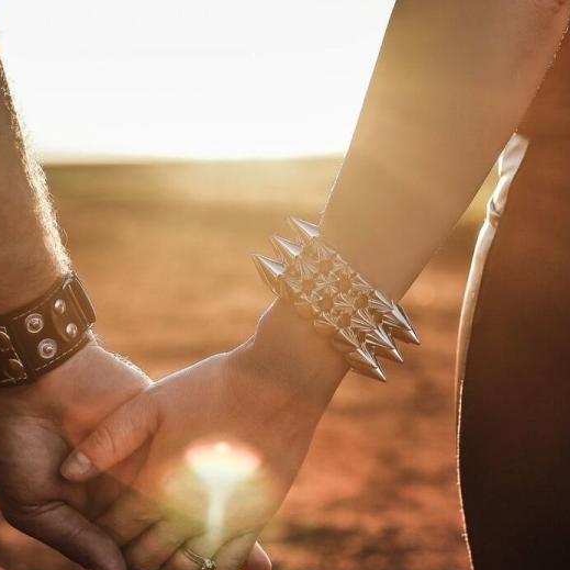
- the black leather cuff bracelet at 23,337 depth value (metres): 0.599
